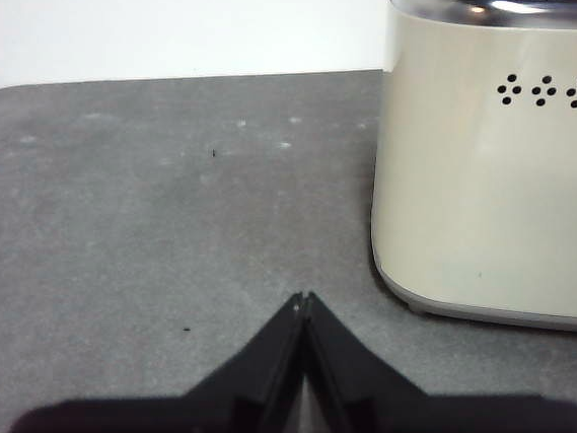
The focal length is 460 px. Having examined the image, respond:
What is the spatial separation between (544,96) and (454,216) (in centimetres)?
6.7

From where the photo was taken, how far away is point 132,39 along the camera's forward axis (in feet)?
2.24

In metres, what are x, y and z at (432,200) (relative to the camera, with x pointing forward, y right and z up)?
(0.228, 0.072, 0.008)

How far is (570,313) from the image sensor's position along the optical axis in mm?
245

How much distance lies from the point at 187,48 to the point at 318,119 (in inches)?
10.62

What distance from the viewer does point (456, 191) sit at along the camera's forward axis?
21.9 cm

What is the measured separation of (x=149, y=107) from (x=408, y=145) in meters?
0.46

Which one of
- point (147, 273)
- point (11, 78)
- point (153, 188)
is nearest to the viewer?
point (147, 273)

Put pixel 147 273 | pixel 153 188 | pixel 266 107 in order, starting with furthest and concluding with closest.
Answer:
pixel 266 107 > pixel 153 188 > pixel 147 273

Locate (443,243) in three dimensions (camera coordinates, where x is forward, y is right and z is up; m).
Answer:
(0.237, 0.081, -0.014)

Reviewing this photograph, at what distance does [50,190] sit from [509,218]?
387mm

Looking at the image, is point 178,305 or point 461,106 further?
point 178,305

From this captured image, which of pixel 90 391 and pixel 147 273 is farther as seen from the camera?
pixel 147 273

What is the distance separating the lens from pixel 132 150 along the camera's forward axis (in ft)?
1.63

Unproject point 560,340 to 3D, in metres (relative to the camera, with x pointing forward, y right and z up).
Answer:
(0.261, 0.156, -0.071)

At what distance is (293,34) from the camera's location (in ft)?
2.28

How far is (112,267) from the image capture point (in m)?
0.33

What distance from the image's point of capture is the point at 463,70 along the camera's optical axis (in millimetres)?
190

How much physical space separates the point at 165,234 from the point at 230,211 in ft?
0.19

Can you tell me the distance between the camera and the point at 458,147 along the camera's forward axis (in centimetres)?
20.7

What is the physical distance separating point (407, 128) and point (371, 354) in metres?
0.15

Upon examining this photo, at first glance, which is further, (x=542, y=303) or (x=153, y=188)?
(x=153, y=188)

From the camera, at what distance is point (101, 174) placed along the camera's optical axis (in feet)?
1.48
